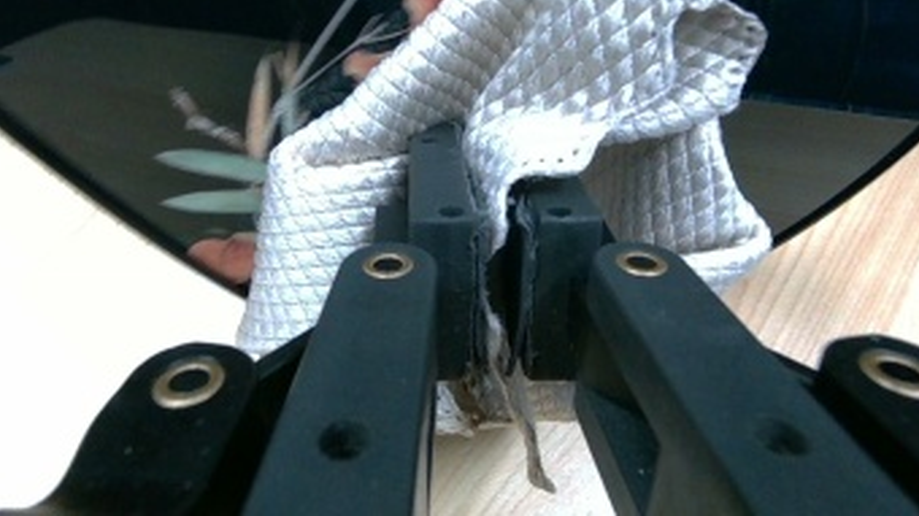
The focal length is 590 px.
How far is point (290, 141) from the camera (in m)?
0.099
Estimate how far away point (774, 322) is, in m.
0.161
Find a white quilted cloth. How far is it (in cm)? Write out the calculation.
Location: (582, 52)
Edges: (293, 135), (747, 68)
Size in the image = √((747 − 293)² + (135 − 68)²) = 459 px
Actual size ≈ 7.3 cm
Depth = focal length × actual size ÷ size in the image = 590 × 7.3 ÷ 459 = 9.4 cm
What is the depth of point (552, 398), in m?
0.093
